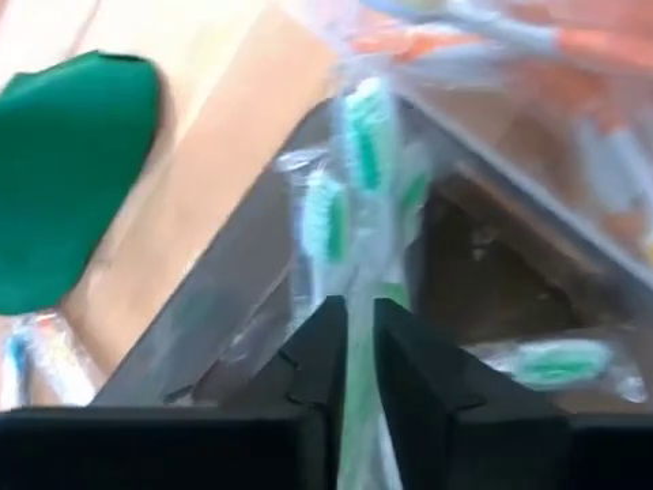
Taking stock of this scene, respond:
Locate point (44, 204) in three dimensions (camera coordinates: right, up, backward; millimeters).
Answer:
(-152, 22, -233)

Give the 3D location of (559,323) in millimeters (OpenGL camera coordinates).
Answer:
(101, -34, -191)

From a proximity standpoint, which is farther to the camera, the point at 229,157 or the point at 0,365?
the point at 0,365

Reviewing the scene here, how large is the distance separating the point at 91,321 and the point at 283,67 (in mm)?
181

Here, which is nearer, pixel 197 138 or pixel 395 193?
pixel 395 193

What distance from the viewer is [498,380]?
0.215 ft

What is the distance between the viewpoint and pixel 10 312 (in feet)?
0.805

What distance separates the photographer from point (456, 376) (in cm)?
6.7

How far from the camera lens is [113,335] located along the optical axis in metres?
0.251

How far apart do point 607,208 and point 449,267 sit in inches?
2.68

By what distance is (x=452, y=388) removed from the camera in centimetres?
6.3

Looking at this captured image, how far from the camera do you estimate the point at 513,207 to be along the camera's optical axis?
0.632 ft

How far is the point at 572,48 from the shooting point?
123mm

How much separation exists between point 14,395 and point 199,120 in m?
0.208

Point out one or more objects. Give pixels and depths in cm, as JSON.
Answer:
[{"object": "green toothbrush", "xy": [366, 147], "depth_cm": 11.9}]

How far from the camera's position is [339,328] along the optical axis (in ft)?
0.282

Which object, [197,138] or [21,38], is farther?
[21,38]

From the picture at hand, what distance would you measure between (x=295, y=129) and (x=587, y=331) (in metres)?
0.160
